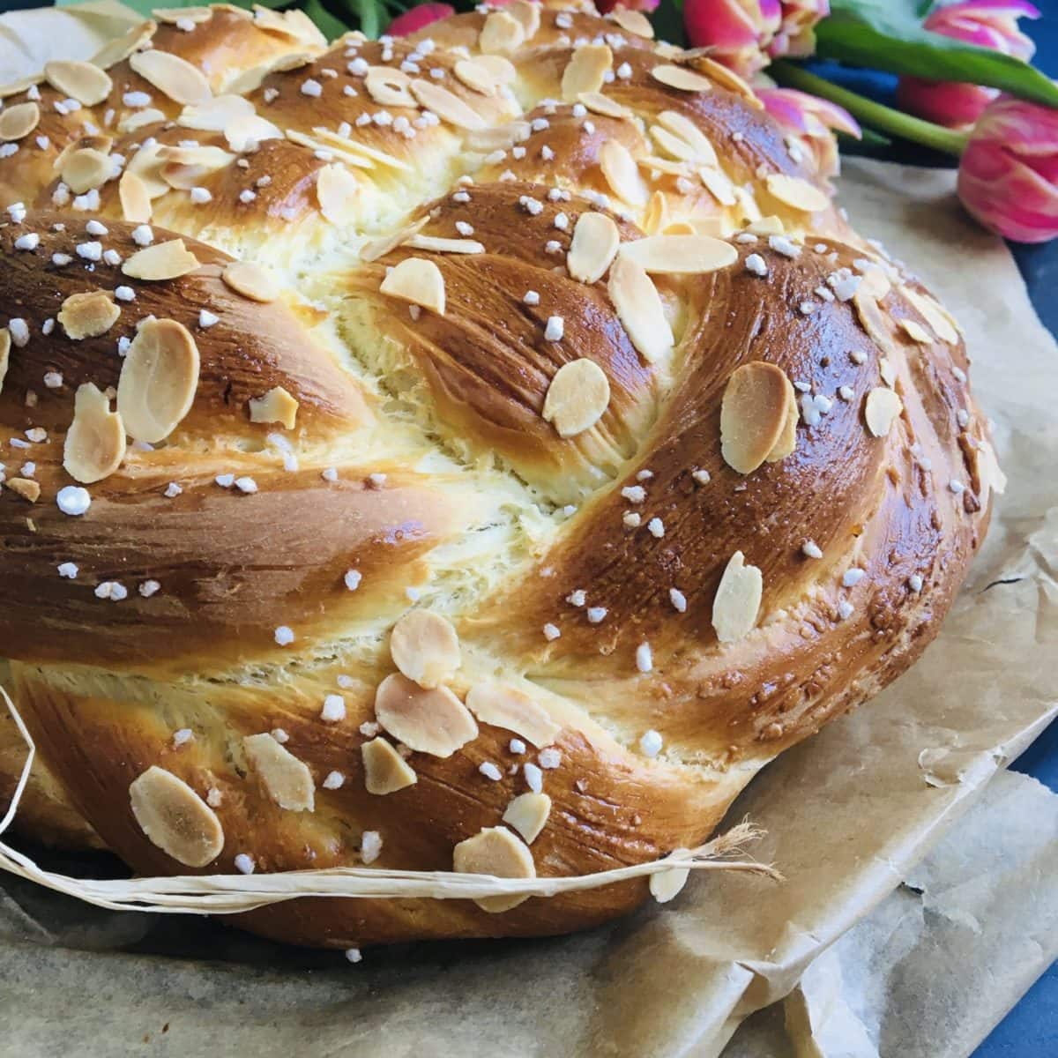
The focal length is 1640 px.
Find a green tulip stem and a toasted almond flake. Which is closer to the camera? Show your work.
Green tulip stem: pixel (869, 110), depth ≈ 43.6 cm
Toasted almond flake: pixel (158, 380), depth ≈ 27.0 cm
Depths: 27.0 < 43.6
Answer: toasted almond flake
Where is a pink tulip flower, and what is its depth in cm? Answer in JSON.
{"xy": [810, 122], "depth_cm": 38.9}
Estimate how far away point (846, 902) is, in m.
0.278
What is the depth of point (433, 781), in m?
0.267
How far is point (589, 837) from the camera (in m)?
0.271
